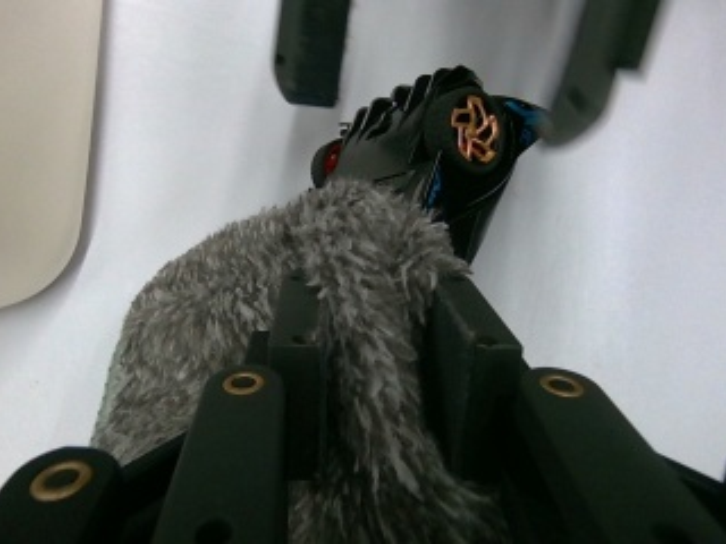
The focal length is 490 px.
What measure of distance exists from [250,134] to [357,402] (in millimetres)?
159

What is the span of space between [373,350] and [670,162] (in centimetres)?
14.7

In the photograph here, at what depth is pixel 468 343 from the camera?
7.2cm

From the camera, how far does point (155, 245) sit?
0.197m

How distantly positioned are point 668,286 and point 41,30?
0.248m

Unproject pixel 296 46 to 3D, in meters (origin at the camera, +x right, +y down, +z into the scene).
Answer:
(-0.019, -0.064, 0.137)

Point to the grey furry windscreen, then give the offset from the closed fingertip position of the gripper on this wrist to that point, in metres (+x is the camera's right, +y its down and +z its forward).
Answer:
(366, 309), offset (-0.001, -0.001, -0.029)

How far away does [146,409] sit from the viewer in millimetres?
88

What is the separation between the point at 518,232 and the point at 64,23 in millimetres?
209

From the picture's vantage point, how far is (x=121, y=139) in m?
0.218

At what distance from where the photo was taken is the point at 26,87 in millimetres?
173

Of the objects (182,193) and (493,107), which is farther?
(182,193)

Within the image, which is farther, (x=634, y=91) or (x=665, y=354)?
(x=634, y=91)

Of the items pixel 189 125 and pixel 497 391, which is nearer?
pixel 497 391

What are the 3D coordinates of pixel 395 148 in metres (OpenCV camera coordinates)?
(0.008, -0.030, 0.118)

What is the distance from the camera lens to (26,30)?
17.8cm

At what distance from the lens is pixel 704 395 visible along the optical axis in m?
0.147

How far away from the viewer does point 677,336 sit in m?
0.154
